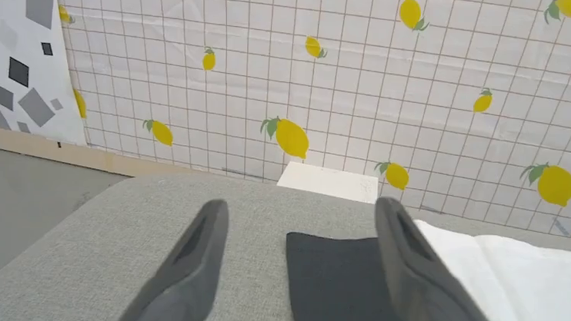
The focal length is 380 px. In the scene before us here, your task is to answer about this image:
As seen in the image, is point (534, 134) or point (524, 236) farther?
point (534, 134)

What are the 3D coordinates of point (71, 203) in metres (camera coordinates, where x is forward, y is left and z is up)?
(0.971, 0.555, -0.112)

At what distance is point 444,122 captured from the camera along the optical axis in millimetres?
815

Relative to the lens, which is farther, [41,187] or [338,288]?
[41,187]

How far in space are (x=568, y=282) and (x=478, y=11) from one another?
584 mm

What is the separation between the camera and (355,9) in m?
0.763

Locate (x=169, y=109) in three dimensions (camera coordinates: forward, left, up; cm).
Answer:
(96.0, 29.2, 13.0)

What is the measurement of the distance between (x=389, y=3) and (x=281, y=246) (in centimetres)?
60.3

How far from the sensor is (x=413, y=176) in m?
0.883

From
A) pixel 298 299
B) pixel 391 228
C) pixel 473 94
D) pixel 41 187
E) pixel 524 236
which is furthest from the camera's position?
pixel 41 187

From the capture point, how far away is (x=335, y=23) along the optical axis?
78.2 cm

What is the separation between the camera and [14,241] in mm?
842

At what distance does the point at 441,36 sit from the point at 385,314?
25.65 inches

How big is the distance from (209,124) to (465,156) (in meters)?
0.603

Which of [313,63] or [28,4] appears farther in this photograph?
[28,4]

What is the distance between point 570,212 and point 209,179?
2.715ft

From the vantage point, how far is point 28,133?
3.646ft

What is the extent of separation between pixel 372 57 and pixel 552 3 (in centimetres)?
33.0

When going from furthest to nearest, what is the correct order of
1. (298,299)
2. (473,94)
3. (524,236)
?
(473,94)
(524,236)
(298,299)

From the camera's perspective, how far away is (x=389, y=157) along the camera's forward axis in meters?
0.878

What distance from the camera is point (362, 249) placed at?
0.312 meters

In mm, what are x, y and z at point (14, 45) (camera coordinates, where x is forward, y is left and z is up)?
(979, 702, 299)

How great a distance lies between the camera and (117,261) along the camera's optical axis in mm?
291
